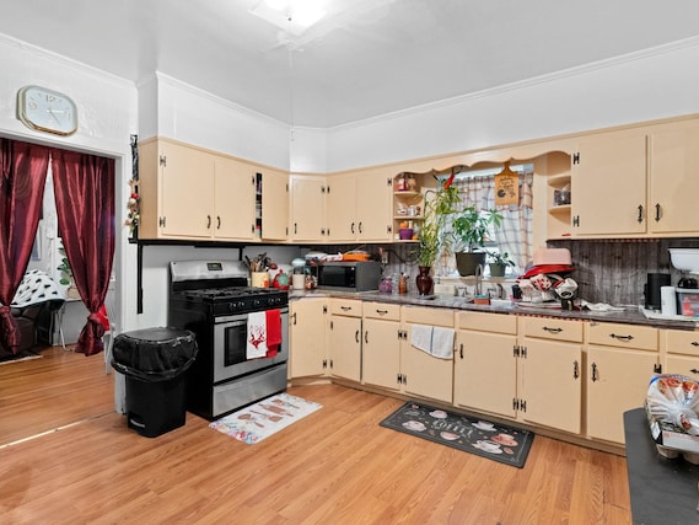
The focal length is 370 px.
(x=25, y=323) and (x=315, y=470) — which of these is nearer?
(x=315, y=470)

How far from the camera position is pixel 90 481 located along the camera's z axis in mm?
2273

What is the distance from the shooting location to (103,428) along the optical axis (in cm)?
294

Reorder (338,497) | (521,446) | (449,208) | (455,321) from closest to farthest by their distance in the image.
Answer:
1. (338,497)
2. (521,446)
3. (455,321)
4. (449,208)

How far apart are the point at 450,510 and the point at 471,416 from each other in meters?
1.15

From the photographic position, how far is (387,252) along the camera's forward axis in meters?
4.16

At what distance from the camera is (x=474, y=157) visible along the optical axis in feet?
11.0

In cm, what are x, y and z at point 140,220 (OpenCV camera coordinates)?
(-178, -36, 329)

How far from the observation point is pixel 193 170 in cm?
337

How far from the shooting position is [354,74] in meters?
3.06

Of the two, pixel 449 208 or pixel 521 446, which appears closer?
pixel 521 446

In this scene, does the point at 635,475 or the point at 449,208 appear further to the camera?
the point at 449,208

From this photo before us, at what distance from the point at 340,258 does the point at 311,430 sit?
72.5 inches

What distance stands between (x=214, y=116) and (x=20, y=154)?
1.50 m

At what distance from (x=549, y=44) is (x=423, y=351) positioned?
8.18ft

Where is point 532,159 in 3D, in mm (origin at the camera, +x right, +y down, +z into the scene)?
(1585, -892, 3176)

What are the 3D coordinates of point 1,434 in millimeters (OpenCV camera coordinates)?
(-2514, 1247, 2825)

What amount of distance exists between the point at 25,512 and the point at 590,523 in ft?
9.55

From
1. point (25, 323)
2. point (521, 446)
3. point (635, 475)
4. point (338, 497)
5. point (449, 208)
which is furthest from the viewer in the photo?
point (25, 323)

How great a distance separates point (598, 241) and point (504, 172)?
99cm

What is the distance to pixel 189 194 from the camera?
3.35 metres

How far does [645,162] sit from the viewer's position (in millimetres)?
2549

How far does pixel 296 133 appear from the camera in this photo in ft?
14.2
